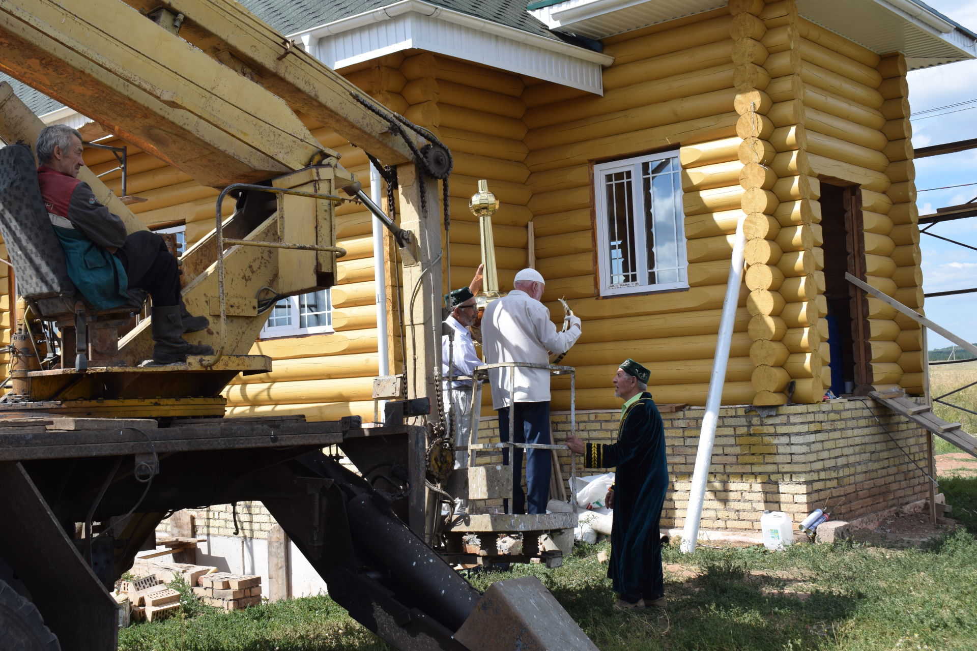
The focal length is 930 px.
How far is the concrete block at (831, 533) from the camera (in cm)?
862.5
